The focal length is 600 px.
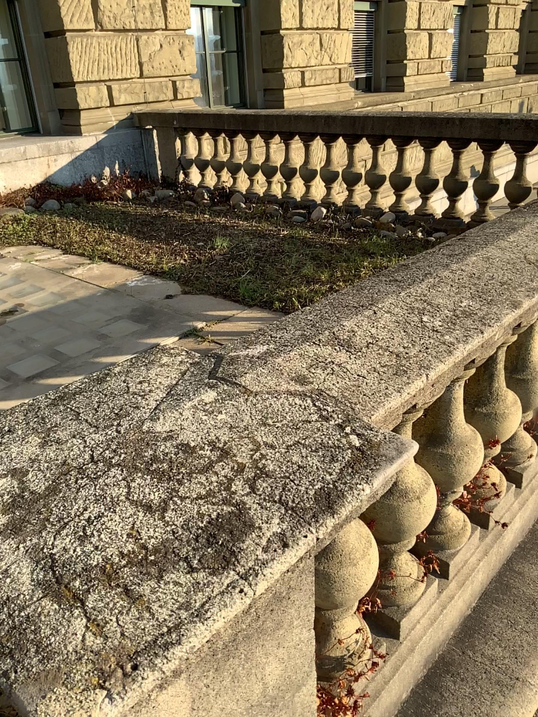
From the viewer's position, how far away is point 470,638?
5.64ft

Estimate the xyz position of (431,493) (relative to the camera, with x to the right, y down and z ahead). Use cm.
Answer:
(43, 37, 155)

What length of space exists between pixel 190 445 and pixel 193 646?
0.93 feet

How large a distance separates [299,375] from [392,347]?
19 cm

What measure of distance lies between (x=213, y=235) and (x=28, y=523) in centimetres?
421

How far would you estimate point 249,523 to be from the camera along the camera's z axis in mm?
644

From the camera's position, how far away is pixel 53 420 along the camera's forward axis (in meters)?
0.84

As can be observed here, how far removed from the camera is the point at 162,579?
1.88 ft

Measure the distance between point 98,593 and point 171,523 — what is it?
0.35 feet

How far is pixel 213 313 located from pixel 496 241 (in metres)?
1.84

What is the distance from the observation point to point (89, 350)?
116 inches

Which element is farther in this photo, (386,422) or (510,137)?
(510,137)

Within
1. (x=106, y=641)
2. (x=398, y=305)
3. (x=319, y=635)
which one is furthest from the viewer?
(x=319, y=635)

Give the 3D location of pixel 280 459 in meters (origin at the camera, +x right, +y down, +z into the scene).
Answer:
(0.02, 0.14, 0.74)

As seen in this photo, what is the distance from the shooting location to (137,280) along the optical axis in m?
3.89

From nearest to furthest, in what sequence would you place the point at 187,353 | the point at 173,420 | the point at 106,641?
1. the point at 106,641
2. the point at 173,420
3. the point at 187,353

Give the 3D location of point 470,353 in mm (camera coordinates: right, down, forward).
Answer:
(376, 4, 1104)

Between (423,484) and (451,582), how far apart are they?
0.40 metres

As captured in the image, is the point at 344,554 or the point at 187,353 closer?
the point at 187,353

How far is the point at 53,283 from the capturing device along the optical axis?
12.8 ft

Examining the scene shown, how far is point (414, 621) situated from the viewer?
157cm

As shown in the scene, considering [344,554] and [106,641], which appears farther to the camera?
[344,554]

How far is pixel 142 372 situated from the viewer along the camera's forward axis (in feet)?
3.14
